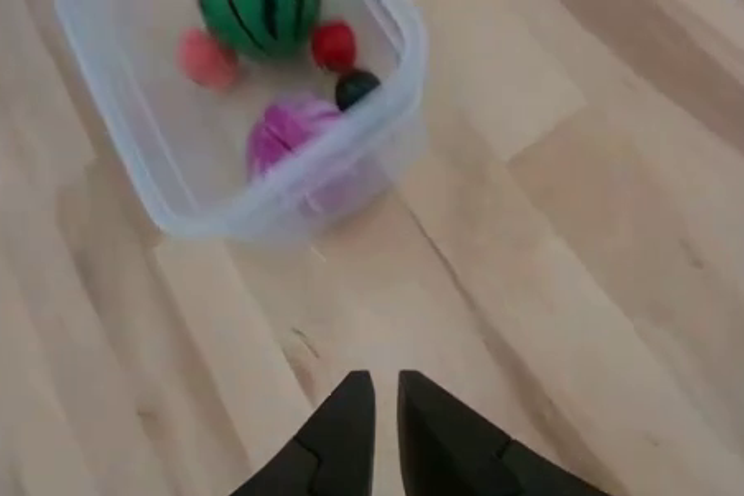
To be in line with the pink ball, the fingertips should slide 84 mm left.
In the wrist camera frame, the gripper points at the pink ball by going up.
